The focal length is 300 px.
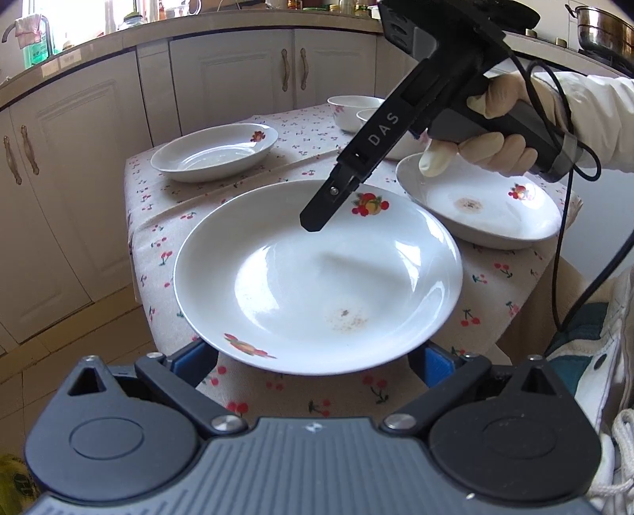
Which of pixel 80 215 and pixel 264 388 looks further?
pixel 80 215

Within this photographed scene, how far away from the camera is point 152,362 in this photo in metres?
0.09

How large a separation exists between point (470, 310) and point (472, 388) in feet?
0.40

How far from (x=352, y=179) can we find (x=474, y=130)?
0.09 m

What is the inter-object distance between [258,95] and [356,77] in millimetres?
405

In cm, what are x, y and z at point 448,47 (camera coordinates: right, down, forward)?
(7.2, -11.7, 11.3)

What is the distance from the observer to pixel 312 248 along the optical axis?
205mm

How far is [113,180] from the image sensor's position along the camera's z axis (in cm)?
64.5

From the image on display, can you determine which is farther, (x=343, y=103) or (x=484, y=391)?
(x=343, y=103)

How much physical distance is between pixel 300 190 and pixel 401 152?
20.2 cm

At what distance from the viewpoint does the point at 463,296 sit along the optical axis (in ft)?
0.62

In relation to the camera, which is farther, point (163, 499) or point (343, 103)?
point (343, 103)

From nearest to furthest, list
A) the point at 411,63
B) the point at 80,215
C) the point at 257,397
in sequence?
the point at 257,397, the point at 80,215, the point at 411,63

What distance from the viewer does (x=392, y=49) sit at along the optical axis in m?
0.84

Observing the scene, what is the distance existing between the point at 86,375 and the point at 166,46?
80.6 centimetres

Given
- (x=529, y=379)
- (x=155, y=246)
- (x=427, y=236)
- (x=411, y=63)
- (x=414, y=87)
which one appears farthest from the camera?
(x=411, y=63)

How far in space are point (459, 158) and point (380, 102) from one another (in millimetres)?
236

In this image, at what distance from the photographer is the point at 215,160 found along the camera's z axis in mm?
386

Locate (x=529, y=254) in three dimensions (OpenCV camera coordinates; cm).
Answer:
(19.8, -1.1, 21.9)

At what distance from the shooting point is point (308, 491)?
0.133ft

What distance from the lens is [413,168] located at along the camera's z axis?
0.960 feet

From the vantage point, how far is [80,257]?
2.209 ft

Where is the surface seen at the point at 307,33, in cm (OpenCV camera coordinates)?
(-1.9, -73.5, 71.8)
